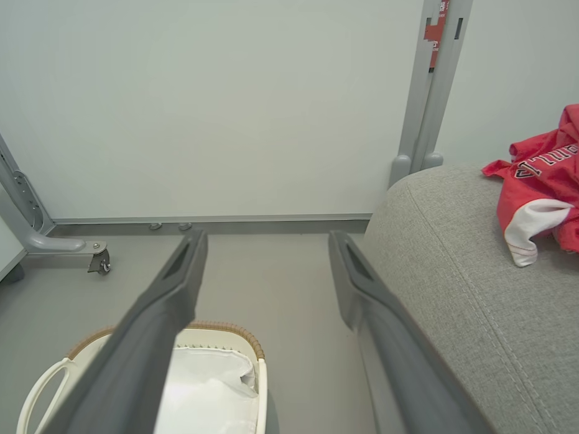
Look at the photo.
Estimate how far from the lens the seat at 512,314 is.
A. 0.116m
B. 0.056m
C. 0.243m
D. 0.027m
C

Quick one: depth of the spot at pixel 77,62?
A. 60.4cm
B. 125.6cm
A

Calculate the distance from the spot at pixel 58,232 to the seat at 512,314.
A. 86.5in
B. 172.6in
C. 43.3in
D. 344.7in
C

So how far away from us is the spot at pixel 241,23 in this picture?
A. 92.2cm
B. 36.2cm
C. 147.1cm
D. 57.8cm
D

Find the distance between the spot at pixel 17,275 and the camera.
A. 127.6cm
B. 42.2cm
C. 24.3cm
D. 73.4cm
D

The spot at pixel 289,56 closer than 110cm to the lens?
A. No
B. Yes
B

